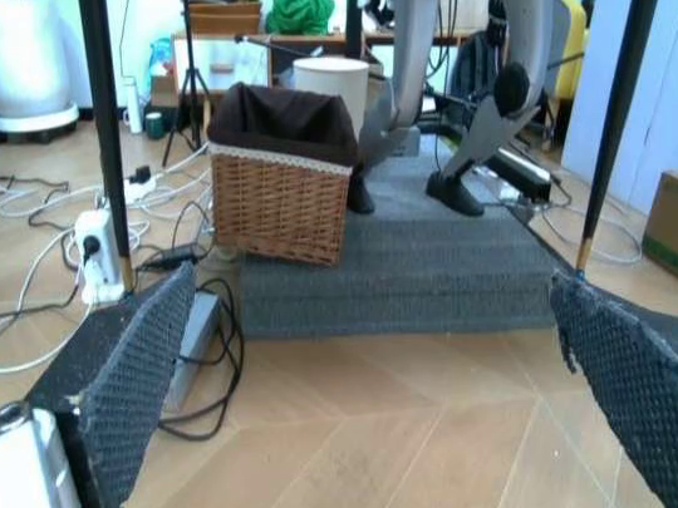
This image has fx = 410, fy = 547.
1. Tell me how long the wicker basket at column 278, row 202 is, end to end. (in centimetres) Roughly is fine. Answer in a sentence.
The real-world length of the wicker basket at column 278, row 202 comes to approximately 28 cm.
